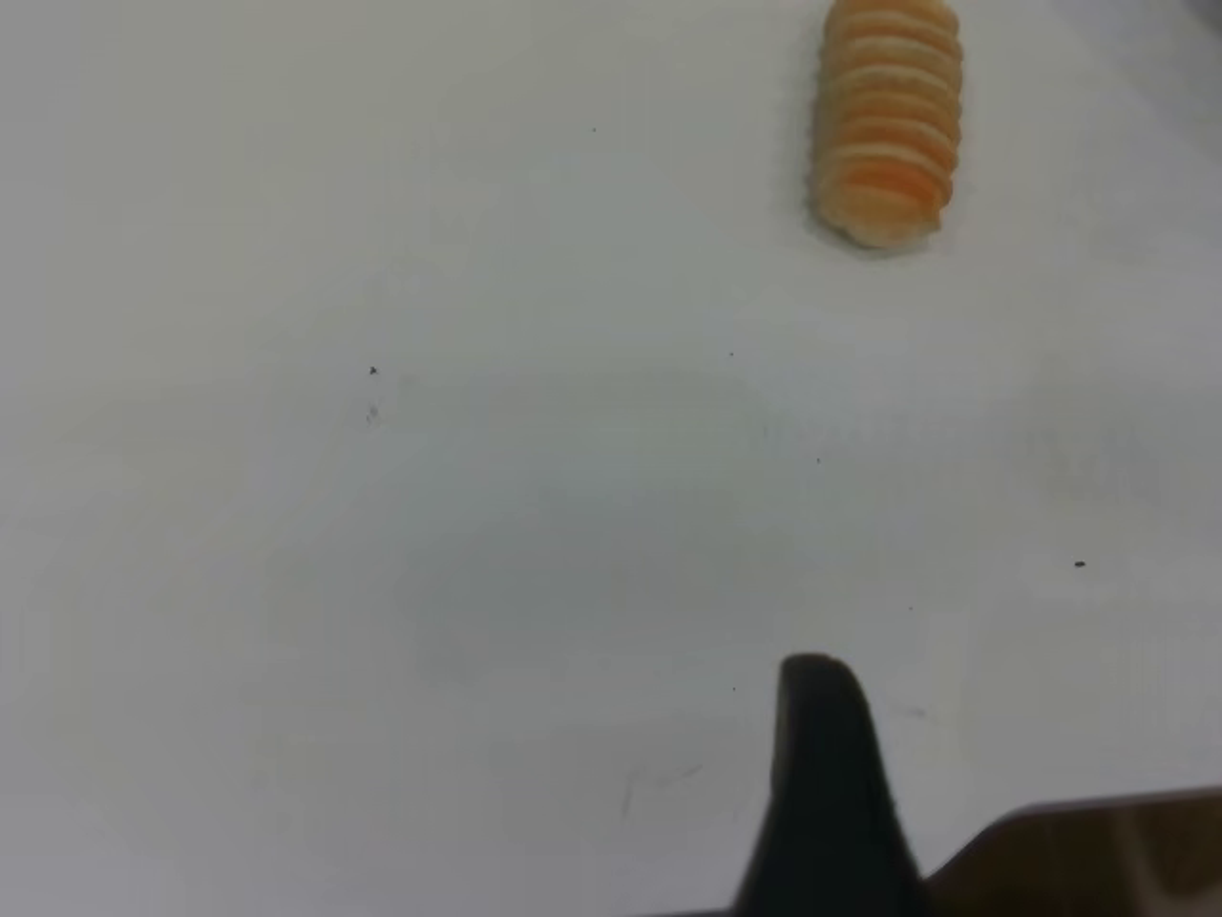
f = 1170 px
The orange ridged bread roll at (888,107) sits fifty-one centimetres from the camera.
